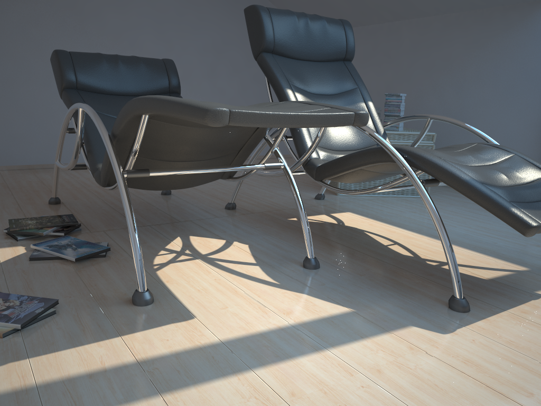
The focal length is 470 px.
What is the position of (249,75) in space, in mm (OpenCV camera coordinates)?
(-246, -1461, 5386)

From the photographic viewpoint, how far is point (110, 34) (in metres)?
4.47

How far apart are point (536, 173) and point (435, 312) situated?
83cm

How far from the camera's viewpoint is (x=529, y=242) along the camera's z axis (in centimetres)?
259

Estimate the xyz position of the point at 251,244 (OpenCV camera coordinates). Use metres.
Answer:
(-0.10, 0.21, 2.36)

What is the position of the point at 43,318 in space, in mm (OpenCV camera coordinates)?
(-730, 371, 1507)

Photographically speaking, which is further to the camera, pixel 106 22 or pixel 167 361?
pixel 106 22

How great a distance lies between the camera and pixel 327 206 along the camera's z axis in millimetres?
3283

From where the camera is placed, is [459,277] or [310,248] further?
[310,248]

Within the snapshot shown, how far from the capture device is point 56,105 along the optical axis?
434cm

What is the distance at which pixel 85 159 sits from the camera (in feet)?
8.06

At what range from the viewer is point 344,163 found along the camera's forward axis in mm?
2192

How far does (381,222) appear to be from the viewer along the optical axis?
2.90 m

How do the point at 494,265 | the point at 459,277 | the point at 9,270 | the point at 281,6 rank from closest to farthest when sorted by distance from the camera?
1. the point at 459,277
2. the point at 9,270
3. the point at 494,265
4. the point at 281,6

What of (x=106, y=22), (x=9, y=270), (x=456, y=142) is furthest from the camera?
(x=106, y=22)

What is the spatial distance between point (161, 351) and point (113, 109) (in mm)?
1739

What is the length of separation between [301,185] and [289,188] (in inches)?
7.9

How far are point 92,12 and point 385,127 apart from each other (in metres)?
3.06

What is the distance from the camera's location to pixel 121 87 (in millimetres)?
2834

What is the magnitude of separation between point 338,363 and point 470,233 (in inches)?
68.4

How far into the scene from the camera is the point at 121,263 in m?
2.03

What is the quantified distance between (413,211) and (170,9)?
10.6 feet
